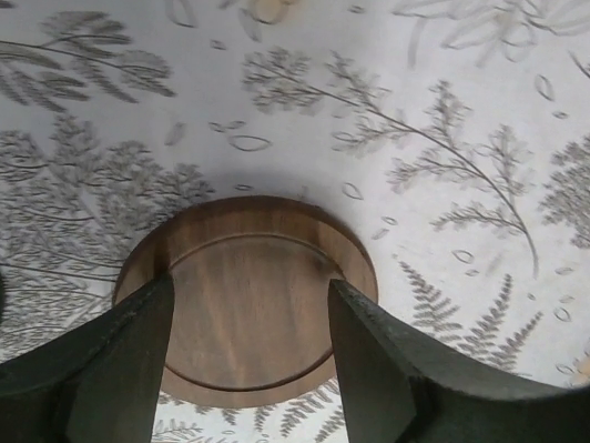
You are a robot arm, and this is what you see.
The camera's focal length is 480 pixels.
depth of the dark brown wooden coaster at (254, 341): 16.5 cm
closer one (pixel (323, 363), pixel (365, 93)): pixel (365, 93)
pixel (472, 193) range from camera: 15.9 cm
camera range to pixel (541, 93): 14.6 cm
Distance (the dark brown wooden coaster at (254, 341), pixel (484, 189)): 9.1 cm
